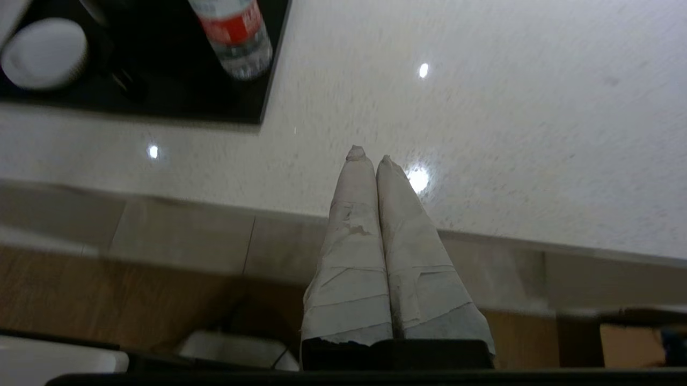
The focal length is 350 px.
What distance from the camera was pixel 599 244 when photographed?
1.104 ft

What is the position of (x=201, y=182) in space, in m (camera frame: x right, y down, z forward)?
(-0.155, -0.016, 0.371)

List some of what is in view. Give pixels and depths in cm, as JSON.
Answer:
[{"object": "bottle", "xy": [236, 35], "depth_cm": 34.7}]

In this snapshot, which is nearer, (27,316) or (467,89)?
(467,89)

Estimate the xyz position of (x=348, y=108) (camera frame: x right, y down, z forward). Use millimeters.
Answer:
(4, -101, 391)

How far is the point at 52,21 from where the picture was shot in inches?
17.26

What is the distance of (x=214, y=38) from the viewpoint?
352 mm

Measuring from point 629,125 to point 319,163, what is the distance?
1.128 feet

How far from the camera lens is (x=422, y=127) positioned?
38.0cm

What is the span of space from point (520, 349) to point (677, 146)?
2.834 ft

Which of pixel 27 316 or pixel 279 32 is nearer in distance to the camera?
pixel 279 32

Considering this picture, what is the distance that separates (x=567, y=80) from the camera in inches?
15.45

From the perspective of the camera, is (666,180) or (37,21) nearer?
(666,180)

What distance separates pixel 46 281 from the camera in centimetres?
112.6

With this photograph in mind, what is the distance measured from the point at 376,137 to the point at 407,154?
39 mm

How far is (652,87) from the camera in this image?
385mm

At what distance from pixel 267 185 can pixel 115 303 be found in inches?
41.41

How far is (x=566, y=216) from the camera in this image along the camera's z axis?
34.5 centimetres
